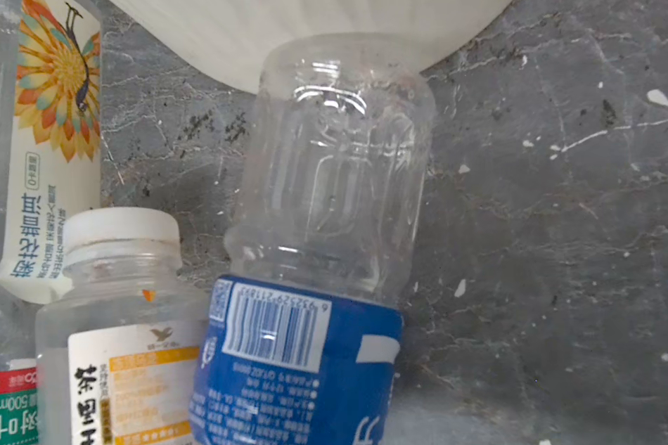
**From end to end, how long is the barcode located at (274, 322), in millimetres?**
Around 29 millimetres.

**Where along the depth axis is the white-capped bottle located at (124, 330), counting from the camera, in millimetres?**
Around 152 millimetres.

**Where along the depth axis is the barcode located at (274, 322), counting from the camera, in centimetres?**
Around 13.1 centimetres.

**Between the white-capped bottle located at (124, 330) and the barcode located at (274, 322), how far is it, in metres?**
Around 0.057 metres.

